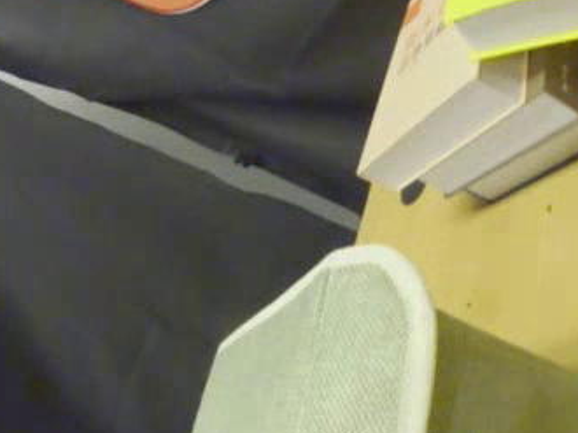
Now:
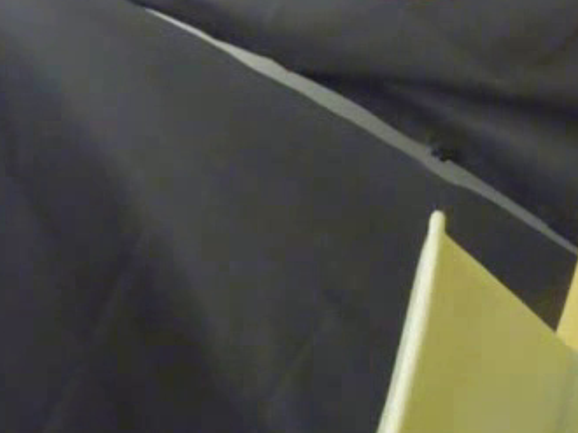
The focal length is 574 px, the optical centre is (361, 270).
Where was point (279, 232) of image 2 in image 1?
[90, 256]
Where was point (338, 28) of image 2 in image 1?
[119, 55]
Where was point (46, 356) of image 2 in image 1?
out of view
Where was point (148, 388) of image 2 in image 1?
[0, 414]
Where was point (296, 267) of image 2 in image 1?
[110, 287]
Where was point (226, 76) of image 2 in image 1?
[31, 115]
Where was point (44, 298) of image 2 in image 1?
out of view
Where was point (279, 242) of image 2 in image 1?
[91, 265]
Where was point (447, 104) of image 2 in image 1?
[232, 113]
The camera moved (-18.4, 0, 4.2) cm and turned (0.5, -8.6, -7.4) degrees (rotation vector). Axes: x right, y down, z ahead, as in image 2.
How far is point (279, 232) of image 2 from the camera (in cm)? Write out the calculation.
Match in image 1: (90, 256)
Lens distortion: too large to triangulate
Depth ≈ 92.4 cm
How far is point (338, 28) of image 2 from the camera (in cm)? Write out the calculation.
Match in image 1: (119, 55)
Lens distortion: too large to triangulate
Depth ≈ 85.5 cm
